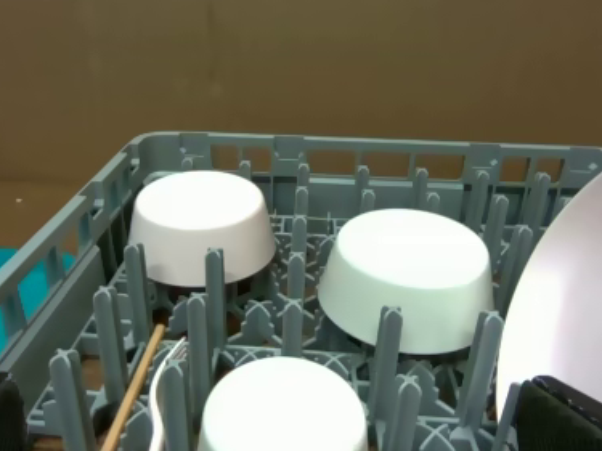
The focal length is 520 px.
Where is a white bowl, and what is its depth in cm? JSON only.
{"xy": [408, 262], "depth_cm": 31.8}
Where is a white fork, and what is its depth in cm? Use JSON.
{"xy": [158, 435], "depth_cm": 25.7}
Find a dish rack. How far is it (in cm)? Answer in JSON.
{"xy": [355, 172], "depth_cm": 50.9}
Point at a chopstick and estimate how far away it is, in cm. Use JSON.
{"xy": [108, 448], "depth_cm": 27.4}
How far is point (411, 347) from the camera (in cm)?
30.6
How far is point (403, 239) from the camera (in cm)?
33.9
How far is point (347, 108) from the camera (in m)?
0.578
